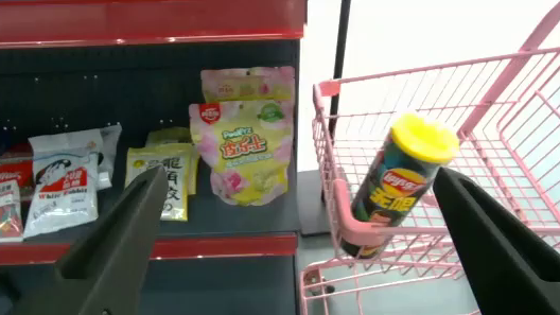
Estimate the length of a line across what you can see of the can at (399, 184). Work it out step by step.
Actual span ≈ 12.6 cm
Edge pixels: (379, 222), (434, 121)
Apparent span = √((434 − 379)² + (222 − 121)²) = 115 px
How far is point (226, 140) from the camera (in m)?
0.585
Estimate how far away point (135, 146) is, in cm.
78.4
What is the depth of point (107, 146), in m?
0.746
